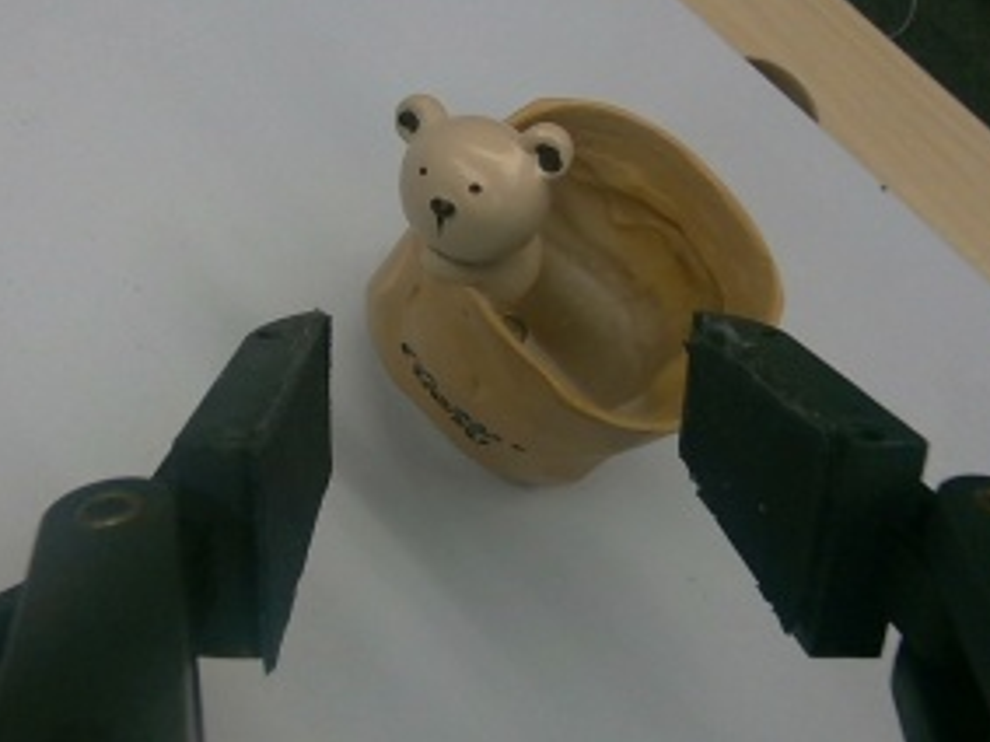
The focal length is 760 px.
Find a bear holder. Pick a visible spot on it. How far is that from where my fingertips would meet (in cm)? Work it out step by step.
Where the fingertips would meet: at (499, 368), depth ≈ 11.2 cm
Bear holder: at (547, 194), depth ≈ 12.9 cm
Forward = object depth − fingertip depth = 12.9 − 11.2 = 1.7 cm
Right of the fingertips ≈ 0.9 cm
Down from the fingertips ≈ -2.9 cm
Total distance = √(forward² + right² + down²) = √(1.7² + 0.9² + (-2.9)²) = 3.5 cm
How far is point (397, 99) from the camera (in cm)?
25.3
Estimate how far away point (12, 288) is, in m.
0.207
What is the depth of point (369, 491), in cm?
20.6
